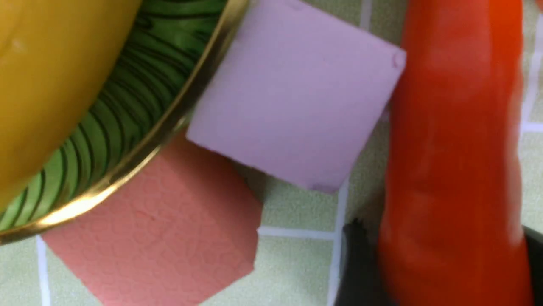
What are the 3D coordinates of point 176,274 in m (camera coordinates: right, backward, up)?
(-0.023, -0.086, -0.026)

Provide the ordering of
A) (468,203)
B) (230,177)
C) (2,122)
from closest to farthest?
(2,122) → (468,203) → (230,177)

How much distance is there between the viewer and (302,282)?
0.126m

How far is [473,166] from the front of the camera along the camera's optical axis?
0.082m

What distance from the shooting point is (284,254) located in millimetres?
124

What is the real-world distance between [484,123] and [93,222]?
0.086 meters

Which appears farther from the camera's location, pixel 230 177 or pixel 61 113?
pixel 230 177

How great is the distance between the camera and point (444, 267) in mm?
85

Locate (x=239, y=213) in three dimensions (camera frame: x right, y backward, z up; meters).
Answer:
(-0.010, -0.097, -0.013)

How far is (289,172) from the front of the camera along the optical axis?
0.264 feet

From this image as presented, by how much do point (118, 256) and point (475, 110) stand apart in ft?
0.272

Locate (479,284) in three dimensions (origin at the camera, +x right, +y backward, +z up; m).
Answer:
(0.043, -0.083, -0.027)

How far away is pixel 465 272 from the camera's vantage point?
84mm

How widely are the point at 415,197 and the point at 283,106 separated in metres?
0.038

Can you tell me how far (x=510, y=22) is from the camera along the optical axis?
8.0cm

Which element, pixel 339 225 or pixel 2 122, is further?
pixel 339 225

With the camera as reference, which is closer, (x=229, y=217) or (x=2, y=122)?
(x=2, y=122)

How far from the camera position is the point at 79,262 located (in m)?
0.086

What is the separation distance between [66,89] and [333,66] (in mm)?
48

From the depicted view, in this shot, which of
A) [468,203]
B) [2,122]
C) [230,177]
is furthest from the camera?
[230,177]

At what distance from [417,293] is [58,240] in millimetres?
81

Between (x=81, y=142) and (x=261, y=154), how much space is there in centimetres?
3.7

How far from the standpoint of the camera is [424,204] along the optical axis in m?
0.087
